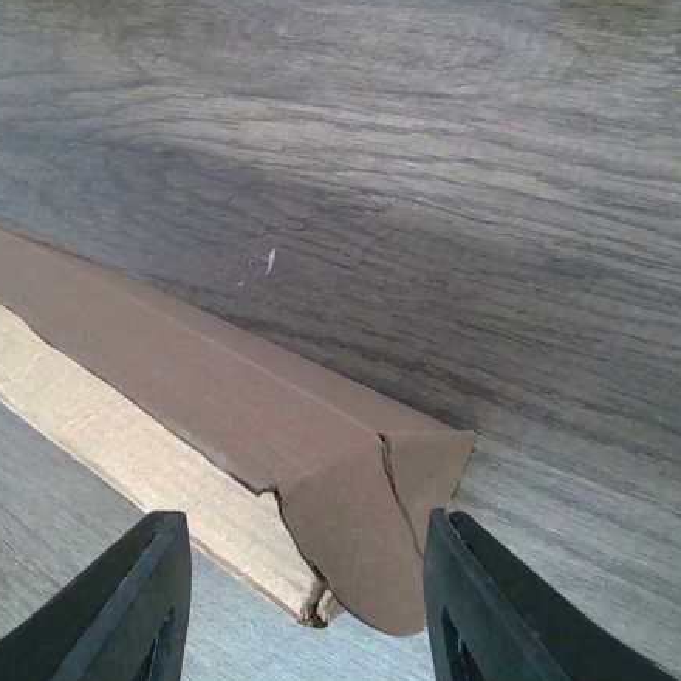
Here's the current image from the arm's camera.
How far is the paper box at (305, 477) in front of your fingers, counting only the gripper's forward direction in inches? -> 0.6 in along the approach axis.
